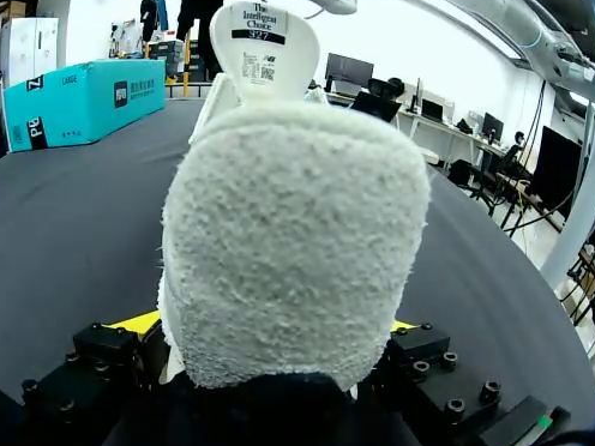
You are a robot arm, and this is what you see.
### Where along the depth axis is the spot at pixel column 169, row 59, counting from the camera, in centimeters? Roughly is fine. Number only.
210

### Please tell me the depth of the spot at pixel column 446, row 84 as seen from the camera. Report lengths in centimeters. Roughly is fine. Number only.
292

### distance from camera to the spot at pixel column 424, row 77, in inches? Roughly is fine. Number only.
113

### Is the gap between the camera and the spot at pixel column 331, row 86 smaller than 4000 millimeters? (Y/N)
Y

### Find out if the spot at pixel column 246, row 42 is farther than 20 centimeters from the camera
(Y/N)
N

